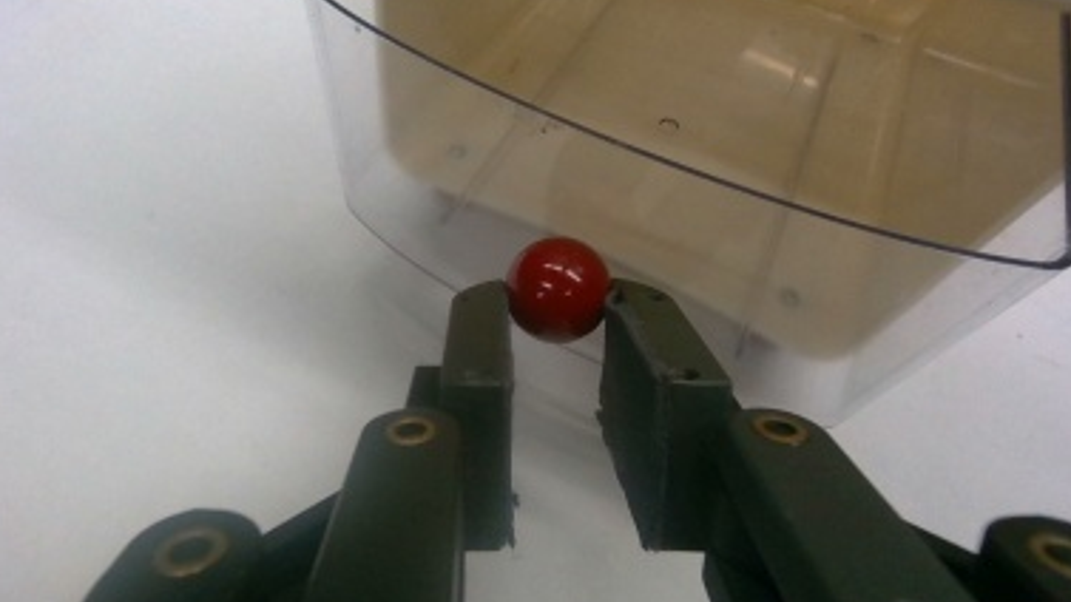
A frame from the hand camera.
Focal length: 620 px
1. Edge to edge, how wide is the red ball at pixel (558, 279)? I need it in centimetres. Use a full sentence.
The span of the red ball at pixel (558, 279) from edge to edge is 1.5 cm.
